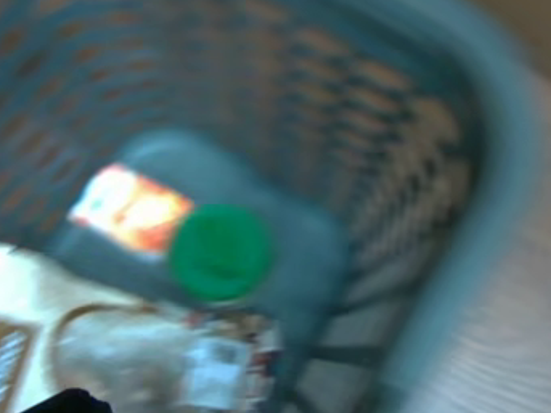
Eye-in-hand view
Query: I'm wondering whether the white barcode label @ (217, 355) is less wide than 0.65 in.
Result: No.
